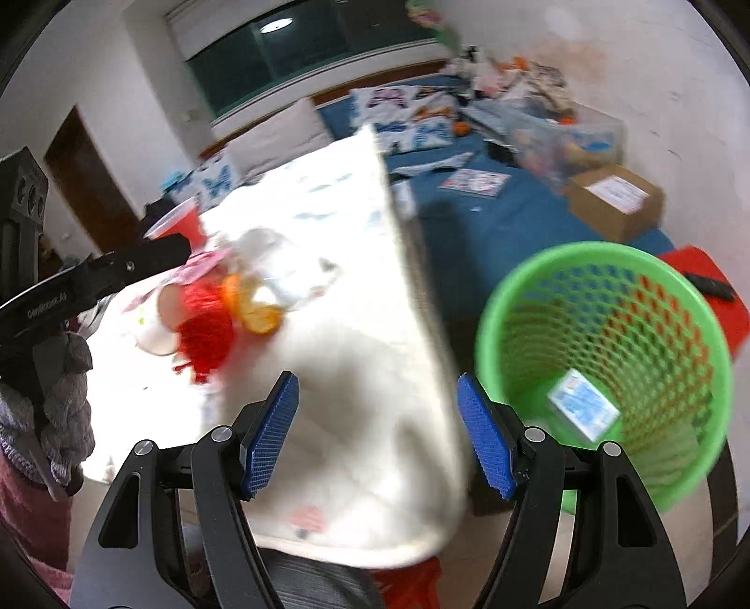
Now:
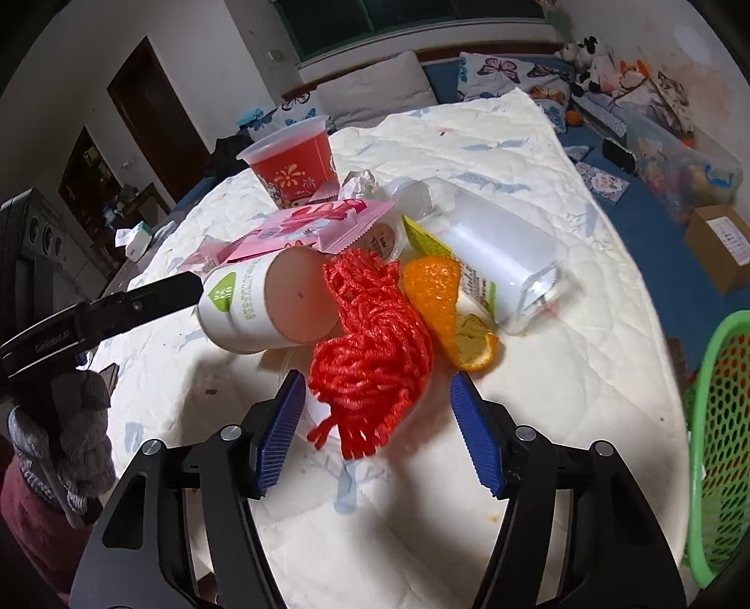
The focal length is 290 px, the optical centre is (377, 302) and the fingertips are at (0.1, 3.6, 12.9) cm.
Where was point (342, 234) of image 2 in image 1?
[196, 272]
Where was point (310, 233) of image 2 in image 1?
[180, 276]
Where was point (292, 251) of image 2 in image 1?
[169, 286]
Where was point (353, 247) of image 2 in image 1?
[201, 278]
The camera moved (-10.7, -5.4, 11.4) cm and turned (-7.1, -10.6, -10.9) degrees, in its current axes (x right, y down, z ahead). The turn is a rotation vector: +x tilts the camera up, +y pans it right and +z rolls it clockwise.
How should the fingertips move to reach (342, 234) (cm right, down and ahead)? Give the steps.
Same point in image 1: (196, 272)
Lens distortion: too large to triangulate
Estimated depth: about 16.7 cm
Right of the camera = (x - centre x) * depth / focal length = (342 - 377) * 16.7 / 290 = -2.0 cm
Down from the camera = (y - centre y) * depth / focal length = (234 - 302) * 16.7 / 290 = -3.9 cm
Offset = (right, down, depth) - fingertips = (-2.0, -3.9, 16.7) - (0.1, 3.6, 12.9) = (-2.1, -7.5, 3.8) cm
Between the fingers? no
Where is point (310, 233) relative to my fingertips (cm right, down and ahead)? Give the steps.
Same point in image 1: (180, 276)
Lens distortion: too large to triangulate
Estimated depth: about 16.4 cm
Right of the camera: about -4.0 cm
Down from the camera: about -4.1 cm
Offset = (right, down, depth) - fingertips = (-4.0, -4.1, 16.4) - (0.1, 3.6, 12.9) = (-4.1, -7.7, 3.5) cm
Between the fingers? no
